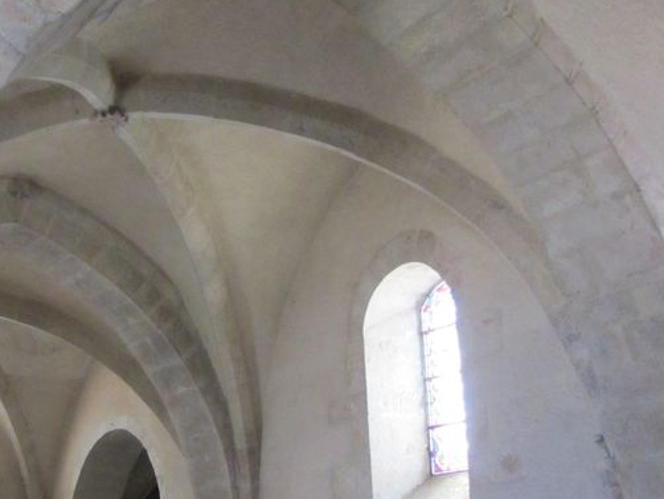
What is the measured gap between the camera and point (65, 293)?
1080 cm

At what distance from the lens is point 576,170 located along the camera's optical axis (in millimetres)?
5471

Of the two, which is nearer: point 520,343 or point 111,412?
point 520,343

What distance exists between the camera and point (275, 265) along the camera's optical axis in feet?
29.3

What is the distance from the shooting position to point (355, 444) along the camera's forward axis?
814cm

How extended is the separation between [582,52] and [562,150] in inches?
18.6

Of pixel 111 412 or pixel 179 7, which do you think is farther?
pixel 111 412

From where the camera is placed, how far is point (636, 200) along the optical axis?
17.5 feet

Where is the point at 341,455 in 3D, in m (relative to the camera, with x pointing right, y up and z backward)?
(0.07, -1.54, -8.25)

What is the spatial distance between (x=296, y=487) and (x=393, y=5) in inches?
180

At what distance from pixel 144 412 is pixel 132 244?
3.29 metres

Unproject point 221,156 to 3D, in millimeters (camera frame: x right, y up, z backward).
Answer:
(-809, 678, -8037)

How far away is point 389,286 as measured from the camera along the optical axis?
824 centimetres

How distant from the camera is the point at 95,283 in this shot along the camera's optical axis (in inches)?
352

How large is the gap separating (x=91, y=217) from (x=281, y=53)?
281cm

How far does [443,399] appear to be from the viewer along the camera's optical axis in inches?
317

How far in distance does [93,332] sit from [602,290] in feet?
22.8

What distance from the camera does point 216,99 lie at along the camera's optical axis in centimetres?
687

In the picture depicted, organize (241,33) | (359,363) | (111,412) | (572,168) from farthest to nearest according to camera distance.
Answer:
(111,412) → (359,363) → (241,33) → (572,168)

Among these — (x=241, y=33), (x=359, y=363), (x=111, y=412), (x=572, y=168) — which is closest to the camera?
(x=572, y=168)

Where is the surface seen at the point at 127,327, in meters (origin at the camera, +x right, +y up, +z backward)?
(-1.72, -0.66, -9.19)

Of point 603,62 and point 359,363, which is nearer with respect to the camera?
point 603,62

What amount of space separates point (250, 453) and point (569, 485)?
325 cm
